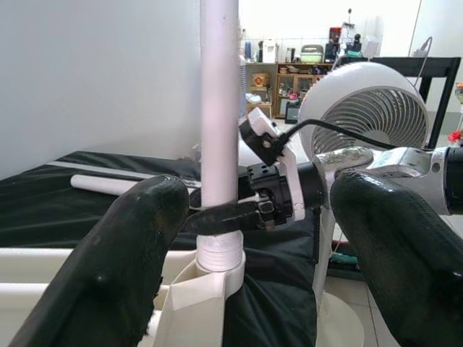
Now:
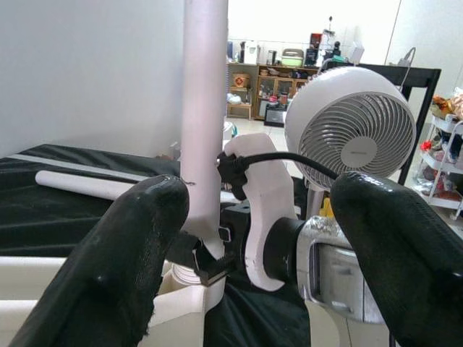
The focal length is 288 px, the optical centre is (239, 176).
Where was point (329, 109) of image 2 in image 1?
[340, 105]
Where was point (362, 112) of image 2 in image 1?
[372, 107]
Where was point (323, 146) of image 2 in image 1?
[335, 141]
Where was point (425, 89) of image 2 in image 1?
[444, 78]
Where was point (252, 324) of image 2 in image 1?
[267, 308]
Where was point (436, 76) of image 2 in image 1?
[456, 65]
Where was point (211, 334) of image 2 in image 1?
[228, 316]
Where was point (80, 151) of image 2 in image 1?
[109, 156]
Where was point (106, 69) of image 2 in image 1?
[129, 78]
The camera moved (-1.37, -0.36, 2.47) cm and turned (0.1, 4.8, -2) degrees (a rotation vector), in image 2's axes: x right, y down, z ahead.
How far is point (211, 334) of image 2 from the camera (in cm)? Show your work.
Match in image 1: (228, 316)
Lens distortion: small
With the camera's turn undone = (228, 316) rotated by (-0.1, -4.8, 2) degrees = (199, 317)
Shift in y = 317 - 334 = -17 px
Pixels from centre = 317 - 176 = 141 px
Depth = (focal length * move down - pixels from centre * move ahead) / shift = (288 * (-0.36) - 141 * 2.47) / (-17) = (-103.68 - 348.27) / (-17) = -451.95 / (-17) = 26.6 cm
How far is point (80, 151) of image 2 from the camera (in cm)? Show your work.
Match in image 1: (109, 156)
Lens distortion: small
With the camera's turn undone = (109, 156) rotated by (-0.1, -4.8, 2) degrees = (80, 151)
Shift in x = 80 - 80 = 0 px, too small to triangulate
Depth by eye ~ 61.8 cm
